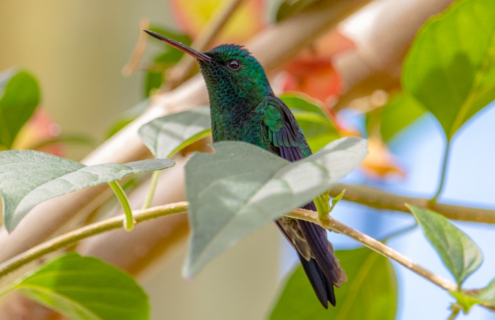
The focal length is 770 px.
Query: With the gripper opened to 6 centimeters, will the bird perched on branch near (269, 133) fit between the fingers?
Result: Yes.
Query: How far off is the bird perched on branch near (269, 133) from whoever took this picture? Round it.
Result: Its depth is about 23 centimeters.
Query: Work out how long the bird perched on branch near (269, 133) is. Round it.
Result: Around 9 centimeters, longest side.
